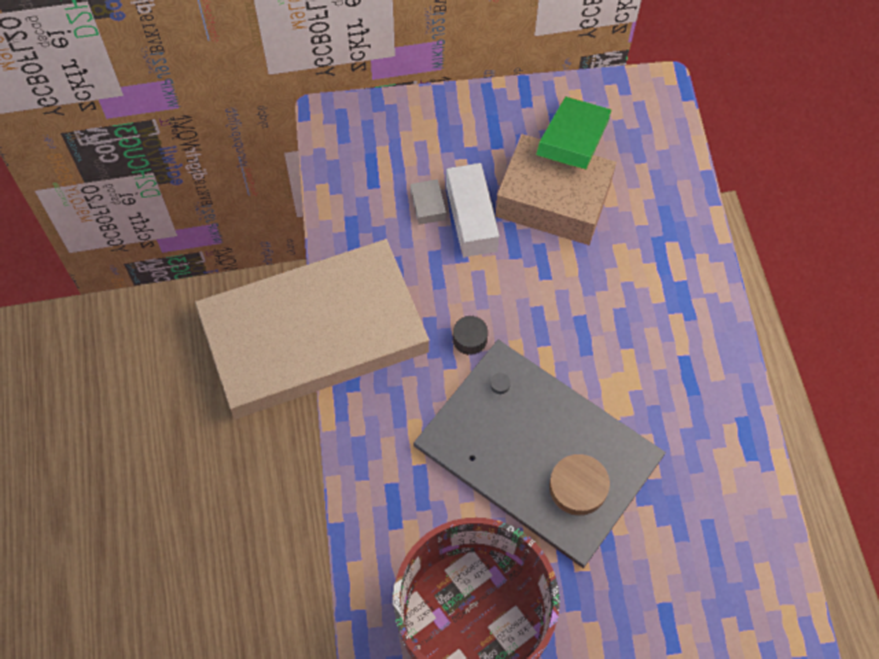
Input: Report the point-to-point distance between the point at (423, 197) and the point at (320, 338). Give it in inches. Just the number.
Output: 6.4
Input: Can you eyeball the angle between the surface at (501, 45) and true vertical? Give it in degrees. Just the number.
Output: 0
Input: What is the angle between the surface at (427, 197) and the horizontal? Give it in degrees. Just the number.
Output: 0
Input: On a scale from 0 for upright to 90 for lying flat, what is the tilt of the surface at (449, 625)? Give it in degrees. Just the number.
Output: 90
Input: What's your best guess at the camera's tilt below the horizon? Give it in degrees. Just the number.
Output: 64
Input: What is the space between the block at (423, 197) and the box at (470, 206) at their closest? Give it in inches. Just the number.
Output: 0.3
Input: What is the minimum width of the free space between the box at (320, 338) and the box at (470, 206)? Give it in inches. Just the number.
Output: 2.3
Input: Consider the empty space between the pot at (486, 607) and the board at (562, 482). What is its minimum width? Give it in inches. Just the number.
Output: 1.0
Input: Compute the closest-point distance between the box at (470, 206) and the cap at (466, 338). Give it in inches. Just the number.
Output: 2.5
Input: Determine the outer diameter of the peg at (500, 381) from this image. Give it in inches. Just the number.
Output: 0.6
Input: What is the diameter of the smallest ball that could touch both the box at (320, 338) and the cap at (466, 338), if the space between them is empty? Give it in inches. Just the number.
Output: 0.8
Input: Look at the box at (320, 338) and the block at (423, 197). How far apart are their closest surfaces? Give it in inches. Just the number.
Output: 1.5
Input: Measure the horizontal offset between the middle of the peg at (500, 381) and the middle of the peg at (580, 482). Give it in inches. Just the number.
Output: 4.1
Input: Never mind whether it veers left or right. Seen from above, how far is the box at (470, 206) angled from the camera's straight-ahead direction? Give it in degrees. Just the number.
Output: 12
